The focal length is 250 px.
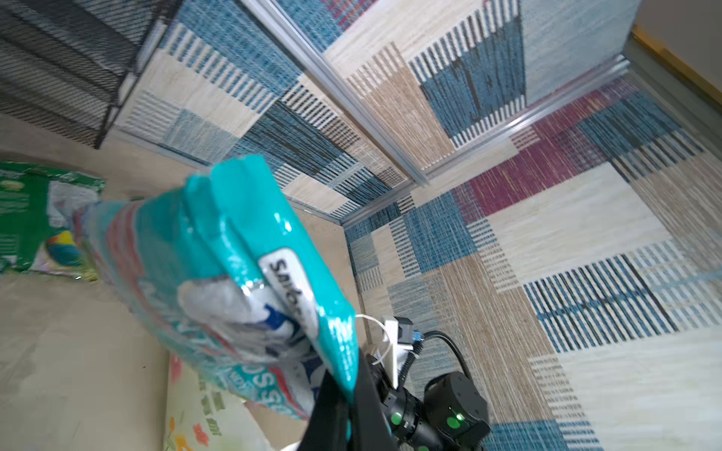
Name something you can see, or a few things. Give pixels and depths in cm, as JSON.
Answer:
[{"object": "teal packet", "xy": [234, 254], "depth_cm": 6.9}]

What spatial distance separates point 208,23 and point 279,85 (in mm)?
152

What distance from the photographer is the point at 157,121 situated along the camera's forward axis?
0.534 meters

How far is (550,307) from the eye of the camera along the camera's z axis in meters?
0.640

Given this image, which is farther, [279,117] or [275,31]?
[279,117]

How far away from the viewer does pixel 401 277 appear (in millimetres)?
906

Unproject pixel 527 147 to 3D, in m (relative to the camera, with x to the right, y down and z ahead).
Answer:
(0.541, -0.197, 0.755)

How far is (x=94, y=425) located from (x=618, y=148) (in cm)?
113.4

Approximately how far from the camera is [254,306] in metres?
0.072

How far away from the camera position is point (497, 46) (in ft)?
1.797

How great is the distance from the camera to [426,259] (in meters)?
0.863

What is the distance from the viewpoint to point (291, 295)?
0.067m

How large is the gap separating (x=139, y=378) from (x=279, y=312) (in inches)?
18.50

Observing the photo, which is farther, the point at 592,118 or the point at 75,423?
the point at 592,118

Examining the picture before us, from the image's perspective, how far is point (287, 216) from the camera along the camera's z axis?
70 mm

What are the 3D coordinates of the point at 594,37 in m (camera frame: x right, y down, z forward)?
(0.575, -0.391, 0.584)

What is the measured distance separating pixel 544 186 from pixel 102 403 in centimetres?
100.9

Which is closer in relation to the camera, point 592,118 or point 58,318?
point 58,318
